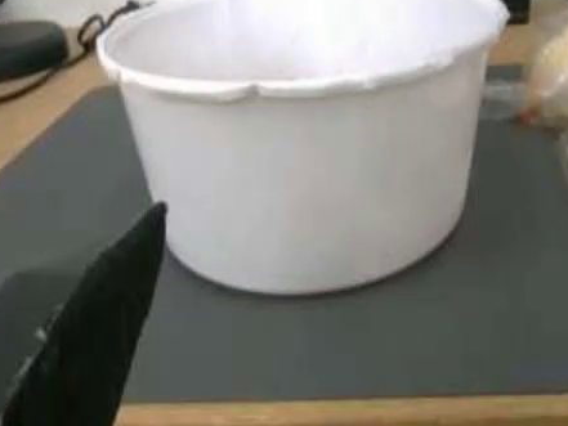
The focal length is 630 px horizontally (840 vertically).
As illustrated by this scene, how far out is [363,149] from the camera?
28.6 centimetres

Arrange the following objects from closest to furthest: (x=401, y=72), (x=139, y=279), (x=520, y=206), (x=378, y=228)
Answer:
(x=139, y=279), (x=401, y=72), (x=378, y=228), (x=520, y=206)

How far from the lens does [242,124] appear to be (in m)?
0.282

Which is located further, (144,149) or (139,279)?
(144,149)

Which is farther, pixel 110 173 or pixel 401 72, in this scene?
pixel 110 173

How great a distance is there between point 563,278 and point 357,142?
0.413 ft

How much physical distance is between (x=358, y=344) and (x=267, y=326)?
4.8 cm

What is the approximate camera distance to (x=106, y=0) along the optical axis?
0.930 metres

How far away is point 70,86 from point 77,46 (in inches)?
5.80

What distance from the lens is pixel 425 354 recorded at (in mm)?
284

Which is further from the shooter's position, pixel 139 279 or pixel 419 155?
pixel 419 155

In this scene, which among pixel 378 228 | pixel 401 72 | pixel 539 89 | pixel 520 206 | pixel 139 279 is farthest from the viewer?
pixel 539 89

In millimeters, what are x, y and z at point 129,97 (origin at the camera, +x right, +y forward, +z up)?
(-74, 317, 42)

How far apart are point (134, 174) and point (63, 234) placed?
0.241ft

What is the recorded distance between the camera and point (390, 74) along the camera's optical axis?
0.269 m

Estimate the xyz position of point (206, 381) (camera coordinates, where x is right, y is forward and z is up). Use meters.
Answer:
(-0.034, 0.288, -0.058)

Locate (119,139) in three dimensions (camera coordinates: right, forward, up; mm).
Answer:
(-131, 525, 44)

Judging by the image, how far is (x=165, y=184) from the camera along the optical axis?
1.087 ft

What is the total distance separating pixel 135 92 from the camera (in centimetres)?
30.9

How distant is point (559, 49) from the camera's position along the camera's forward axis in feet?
1.463

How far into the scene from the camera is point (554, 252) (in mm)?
331

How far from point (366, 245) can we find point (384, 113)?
0.057 m

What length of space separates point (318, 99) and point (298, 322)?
8.9 cm
